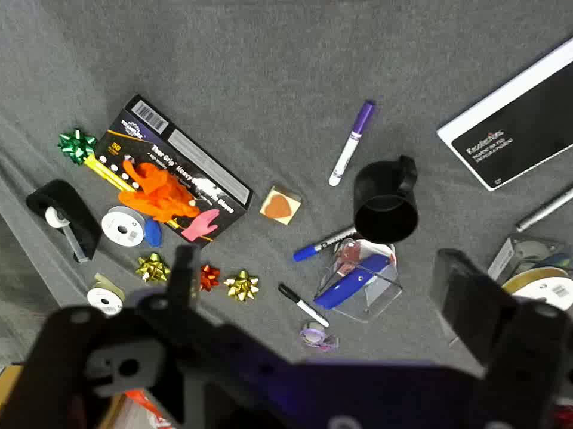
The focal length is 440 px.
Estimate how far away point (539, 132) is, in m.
0.568
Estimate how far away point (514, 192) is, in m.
0.637
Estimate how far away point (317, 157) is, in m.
0.679
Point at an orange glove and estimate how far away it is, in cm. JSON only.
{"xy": [163, 200], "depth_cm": 67.1}
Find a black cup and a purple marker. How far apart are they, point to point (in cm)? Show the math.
Black cup: at (384, 194), depth ≈ 58.0 cm
Purple marker: at (367, 108), depth ≈ 60.5 cm
Offset across the image ≈ 12.2 cm
Depth offset = 60.5 - 58.0 = 2.5 cm
Total distance = √(offset across the image² + depth offset²) = √(12.2² + 2.5²) = 12.5 cm
